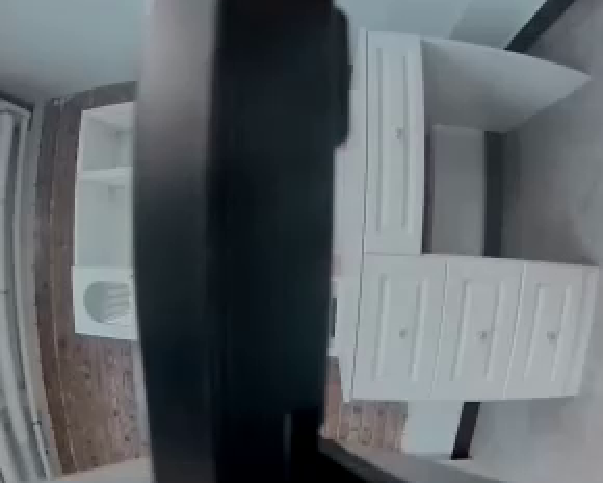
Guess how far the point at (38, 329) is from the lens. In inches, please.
roughly 61.4 inches

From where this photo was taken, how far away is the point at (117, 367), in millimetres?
roughly 1510 millimetres

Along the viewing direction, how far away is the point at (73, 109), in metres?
roughly 1.603 metres

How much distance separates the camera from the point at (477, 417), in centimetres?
roughly 133.0 centimetres

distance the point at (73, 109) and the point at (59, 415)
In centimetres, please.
roughly 194.7 centimetres

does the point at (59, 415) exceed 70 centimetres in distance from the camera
yes

